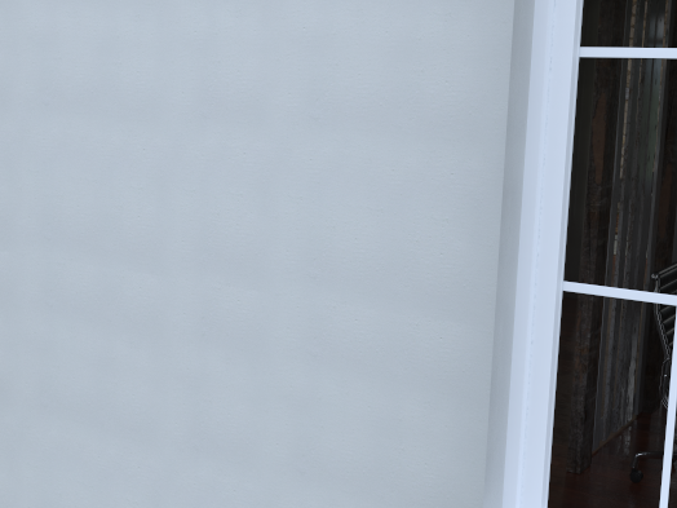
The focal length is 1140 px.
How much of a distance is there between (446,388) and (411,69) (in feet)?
2.77

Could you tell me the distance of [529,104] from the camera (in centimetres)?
273

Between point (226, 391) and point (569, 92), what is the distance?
1.38 meters

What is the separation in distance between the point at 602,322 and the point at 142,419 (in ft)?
9.84

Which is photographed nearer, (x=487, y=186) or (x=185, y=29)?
(x=487, y=186)

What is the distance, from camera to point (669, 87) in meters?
6.52

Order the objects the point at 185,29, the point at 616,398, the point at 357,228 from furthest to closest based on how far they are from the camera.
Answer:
the point at 616,398 → the point at 185,29 → the point at 357,228

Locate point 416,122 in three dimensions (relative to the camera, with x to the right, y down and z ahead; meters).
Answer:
(0.20, -0.34, 3.02)

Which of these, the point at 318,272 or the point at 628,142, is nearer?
the point at 318,272

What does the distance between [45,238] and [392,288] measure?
1278mm

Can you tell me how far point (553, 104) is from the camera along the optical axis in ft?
8.90

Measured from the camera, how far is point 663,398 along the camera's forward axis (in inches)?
212

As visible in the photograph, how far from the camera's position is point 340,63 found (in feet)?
10.2

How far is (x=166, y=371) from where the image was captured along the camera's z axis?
3.54 m

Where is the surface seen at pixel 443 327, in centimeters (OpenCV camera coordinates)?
(27, 19, 305)

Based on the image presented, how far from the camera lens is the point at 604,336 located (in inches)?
234

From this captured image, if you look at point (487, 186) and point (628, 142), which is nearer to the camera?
point (487, 186)

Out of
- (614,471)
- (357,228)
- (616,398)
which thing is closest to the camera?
(357,228)

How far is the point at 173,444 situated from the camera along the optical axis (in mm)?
3555

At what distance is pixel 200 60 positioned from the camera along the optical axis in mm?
3334

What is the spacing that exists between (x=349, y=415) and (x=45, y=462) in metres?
1.23

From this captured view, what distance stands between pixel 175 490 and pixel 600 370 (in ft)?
9.82

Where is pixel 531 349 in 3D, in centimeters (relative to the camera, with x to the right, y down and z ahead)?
(46, 23, 281)
